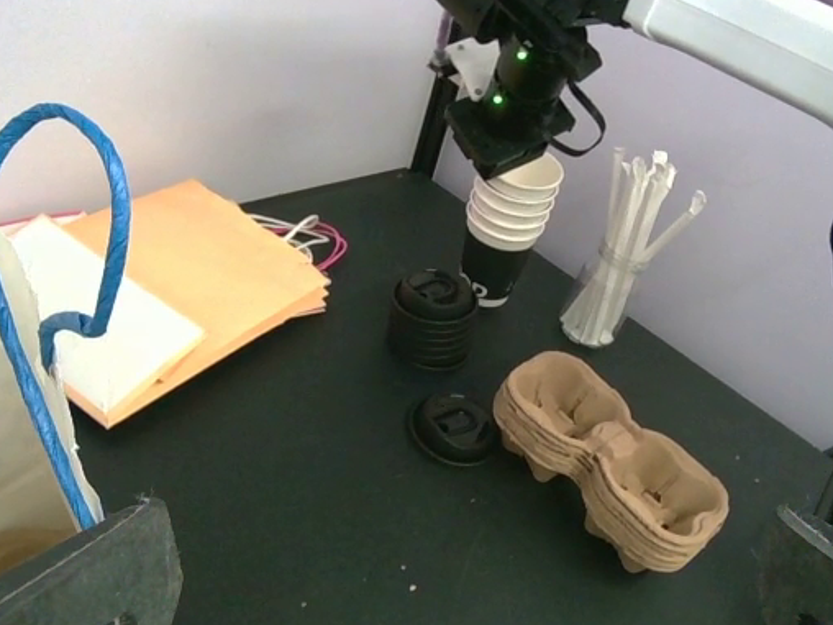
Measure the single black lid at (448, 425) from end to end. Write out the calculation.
True span ~ 7.5 cm
Endpoints: (424, 401), (482, 459)
Apparent span = sqrt((482 - 424)**2 + (459 - 401)**2) = 82 px
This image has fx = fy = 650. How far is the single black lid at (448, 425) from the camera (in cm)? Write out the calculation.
Distance = focal length * true span / apparent span = 650 * 7.5 / 82 = 59.5 cm
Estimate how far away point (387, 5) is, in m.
0.81
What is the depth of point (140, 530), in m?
0.09
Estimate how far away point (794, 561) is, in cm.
8.5
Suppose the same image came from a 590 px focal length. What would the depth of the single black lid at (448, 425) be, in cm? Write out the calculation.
Distance = focal length * true span / apparent span = 590 * 7.5 / 82 = 54.0 cm
